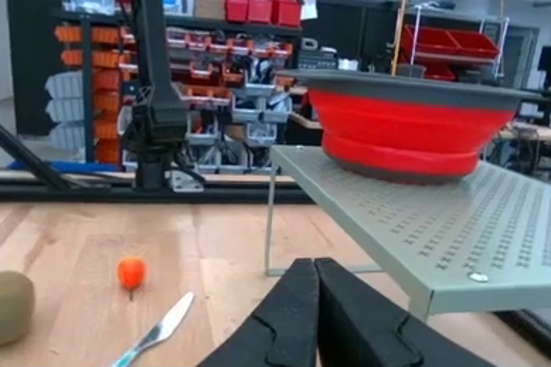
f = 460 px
Query: Suppose the picture is shown in a mirror. Does the red bowl at pixel x=408, y=126 then appear on the left?
Result: yes
Query: The olive-brown oval fruit at pixel x=2, y=306 would fall on which page of a book spread, left or right, if the image is printed as-is?
Result: left
Query: Starting at the middle of the photo, does the path to the olive-brown oval fruit at pixel x=2, y=306 head away from or towards the right border?
Result: away from
